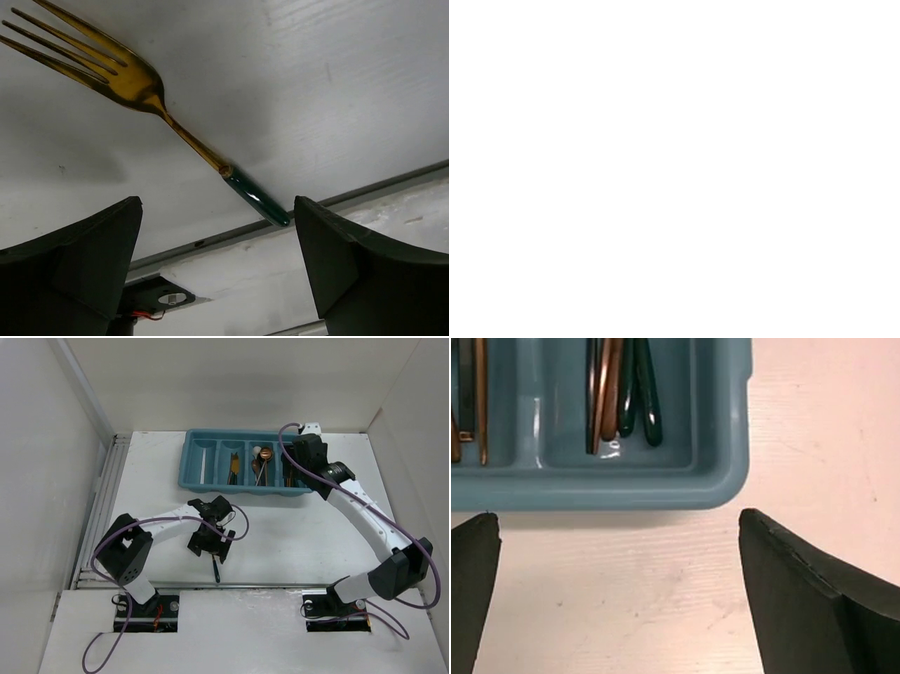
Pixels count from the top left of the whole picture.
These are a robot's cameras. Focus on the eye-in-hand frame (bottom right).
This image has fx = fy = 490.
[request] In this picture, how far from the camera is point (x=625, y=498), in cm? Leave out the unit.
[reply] 29.1
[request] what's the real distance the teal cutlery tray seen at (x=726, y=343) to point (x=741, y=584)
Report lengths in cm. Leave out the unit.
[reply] 19.2
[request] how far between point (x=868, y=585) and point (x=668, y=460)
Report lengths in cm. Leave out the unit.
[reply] 27.6
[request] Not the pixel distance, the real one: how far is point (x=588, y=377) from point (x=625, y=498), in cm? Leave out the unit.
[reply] 12.2
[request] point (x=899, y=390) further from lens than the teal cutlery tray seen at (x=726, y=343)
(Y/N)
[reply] Y
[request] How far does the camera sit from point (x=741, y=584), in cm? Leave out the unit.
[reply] 40.1
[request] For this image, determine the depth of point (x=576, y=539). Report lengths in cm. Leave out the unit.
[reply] 37.5
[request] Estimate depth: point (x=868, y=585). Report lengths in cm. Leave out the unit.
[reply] 9.2
